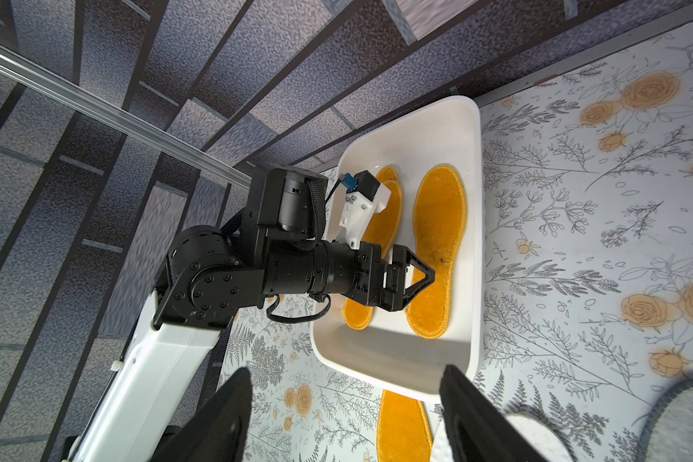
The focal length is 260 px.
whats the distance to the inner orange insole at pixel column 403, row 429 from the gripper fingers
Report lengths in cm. 30.1 cm.
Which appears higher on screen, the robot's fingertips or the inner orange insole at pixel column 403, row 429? In the image, the robot's fingertips appear higher than the inner orange insole at pixel column 403, row 429.
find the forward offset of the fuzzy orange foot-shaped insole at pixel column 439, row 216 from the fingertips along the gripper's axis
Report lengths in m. Looks like 0.284 m.
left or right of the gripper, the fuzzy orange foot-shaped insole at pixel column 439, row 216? Confirmed: right.
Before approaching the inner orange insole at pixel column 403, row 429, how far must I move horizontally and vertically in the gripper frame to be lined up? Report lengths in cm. To line the gripper up with the inner orange insole at pixel column 403, row 429 in its own frame, it should move 7.3 cm right and 26.3 cm down.
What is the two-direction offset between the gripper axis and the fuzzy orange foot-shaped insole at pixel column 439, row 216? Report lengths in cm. The gripper should go 13.5 cm right and 5.8 cm down.
